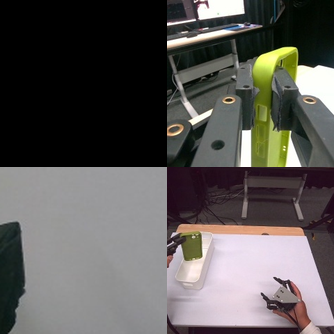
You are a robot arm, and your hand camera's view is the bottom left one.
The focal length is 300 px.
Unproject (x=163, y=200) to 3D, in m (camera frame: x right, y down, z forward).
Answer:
(0.076, -0.047, 0.275)

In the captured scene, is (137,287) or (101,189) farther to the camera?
(101,189)

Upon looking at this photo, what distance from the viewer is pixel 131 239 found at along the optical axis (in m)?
0.226

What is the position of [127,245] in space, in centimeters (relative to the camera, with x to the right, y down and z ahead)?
(3.3, -0.4, 22.1)

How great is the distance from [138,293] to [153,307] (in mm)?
13

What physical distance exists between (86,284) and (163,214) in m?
0.114

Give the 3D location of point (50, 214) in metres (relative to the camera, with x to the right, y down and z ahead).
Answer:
(-0.023, -0.026, 0.215)

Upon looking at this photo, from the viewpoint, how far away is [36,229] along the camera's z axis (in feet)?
0.661

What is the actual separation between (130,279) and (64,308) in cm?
5.2

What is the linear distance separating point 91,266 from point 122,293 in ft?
0.084

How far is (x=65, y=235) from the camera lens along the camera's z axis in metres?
0.207

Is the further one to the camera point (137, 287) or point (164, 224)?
point (164, 224)

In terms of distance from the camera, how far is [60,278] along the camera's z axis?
0.184 m

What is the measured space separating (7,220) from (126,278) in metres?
0.086

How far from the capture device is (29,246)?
19.2 cm

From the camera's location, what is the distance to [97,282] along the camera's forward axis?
191 mm

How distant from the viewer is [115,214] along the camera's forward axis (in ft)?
0.782

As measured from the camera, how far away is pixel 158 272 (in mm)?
214

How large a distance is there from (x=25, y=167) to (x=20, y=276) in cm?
16.0

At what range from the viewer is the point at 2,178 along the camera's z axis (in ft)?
0.726
